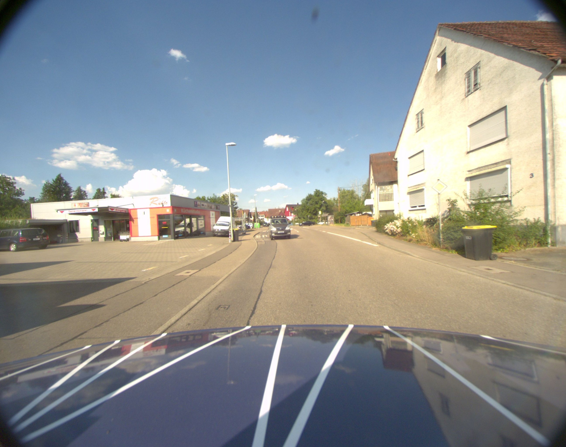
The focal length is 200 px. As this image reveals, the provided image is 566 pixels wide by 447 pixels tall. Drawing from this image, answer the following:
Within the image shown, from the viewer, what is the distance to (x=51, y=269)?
27.1 ft

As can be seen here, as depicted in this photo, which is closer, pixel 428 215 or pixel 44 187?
pixel 428 215

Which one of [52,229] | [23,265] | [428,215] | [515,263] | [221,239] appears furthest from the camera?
[52,229]

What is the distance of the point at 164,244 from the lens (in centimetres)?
1635

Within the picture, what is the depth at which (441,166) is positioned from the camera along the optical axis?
12.3 meters

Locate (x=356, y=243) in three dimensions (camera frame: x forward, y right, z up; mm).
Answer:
(14274, 5193, -1245)

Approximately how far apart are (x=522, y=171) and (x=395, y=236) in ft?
21.2

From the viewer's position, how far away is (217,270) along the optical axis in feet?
23.6

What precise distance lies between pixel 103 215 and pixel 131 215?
5.36 m

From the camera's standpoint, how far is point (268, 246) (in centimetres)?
1415

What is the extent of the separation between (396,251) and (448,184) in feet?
20.4

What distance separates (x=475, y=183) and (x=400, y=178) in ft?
23.0

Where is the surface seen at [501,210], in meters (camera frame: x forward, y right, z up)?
(7.60, 8.31, 0.59)

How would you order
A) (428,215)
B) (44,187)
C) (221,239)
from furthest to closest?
(44,187) > (221,239) > (428,215)

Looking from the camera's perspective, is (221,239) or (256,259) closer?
(256,259)

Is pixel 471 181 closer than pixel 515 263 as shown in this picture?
No

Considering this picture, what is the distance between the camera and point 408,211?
52.4 ft

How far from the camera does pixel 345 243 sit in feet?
46.7

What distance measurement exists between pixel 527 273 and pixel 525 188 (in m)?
4.98

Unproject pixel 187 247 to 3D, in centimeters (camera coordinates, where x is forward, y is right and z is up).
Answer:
(1410, -687, -155)

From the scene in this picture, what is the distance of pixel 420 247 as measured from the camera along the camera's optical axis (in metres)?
9.73

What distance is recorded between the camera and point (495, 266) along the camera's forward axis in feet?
20.0

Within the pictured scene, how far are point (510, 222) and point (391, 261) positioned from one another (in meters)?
5.70
